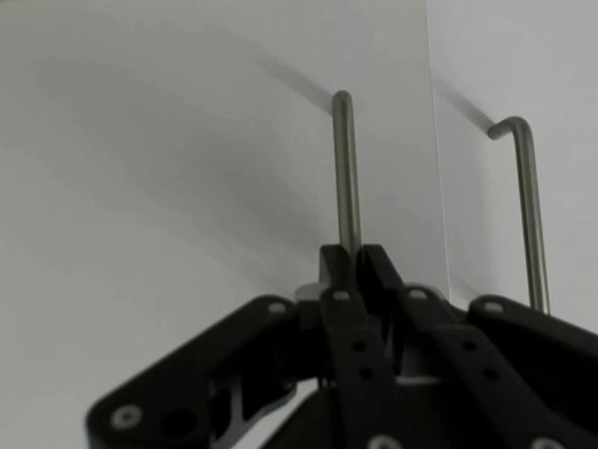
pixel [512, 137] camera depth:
10.1 inches
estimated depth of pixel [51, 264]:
8.2 inches
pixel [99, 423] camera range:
3.1 inches
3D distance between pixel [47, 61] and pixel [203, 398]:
7.4 inches
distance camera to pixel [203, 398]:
3.5 inches
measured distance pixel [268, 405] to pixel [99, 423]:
1.9 inches
